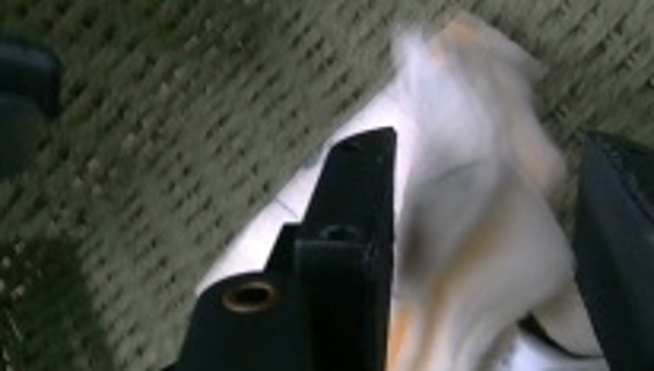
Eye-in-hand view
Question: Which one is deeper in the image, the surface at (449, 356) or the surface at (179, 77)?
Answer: The surface at (179, 77).

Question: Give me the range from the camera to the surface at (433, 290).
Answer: 15.6 cm.

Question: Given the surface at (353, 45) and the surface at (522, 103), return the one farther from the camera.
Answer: The surface at (353, 45).

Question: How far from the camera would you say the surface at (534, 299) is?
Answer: 15.2 cm.

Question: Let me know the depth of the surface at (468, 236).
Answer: 15.9 cm.

